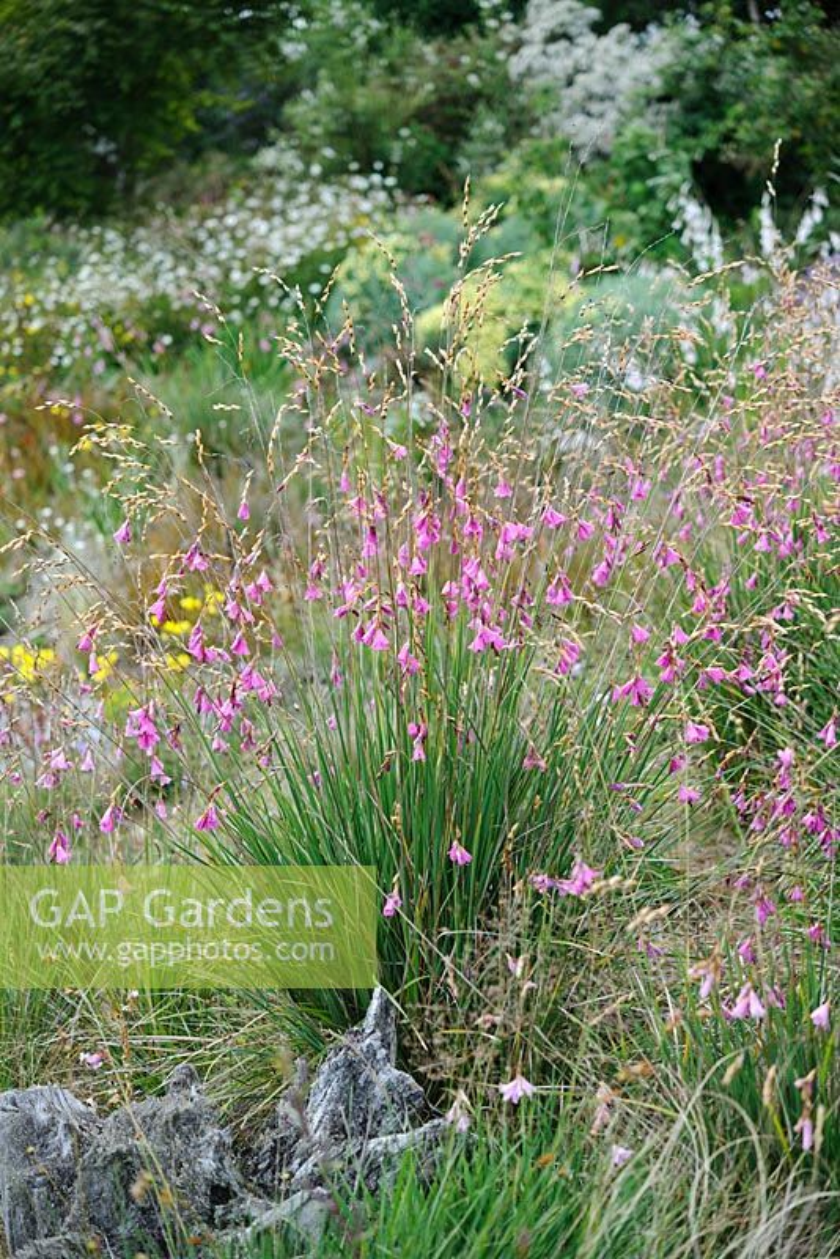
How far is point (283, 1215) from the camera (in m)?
1.974
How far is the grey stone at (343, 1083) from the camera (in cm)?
227.0
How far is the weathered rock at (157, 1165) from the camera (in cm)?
213.7
